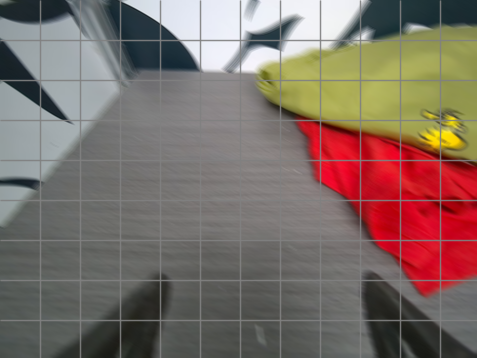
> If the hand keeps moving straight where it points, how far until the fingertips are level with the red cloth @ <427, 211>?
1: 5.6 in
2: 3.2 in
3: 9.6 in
2
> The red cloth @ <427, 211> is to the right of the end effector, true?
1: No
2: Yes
2
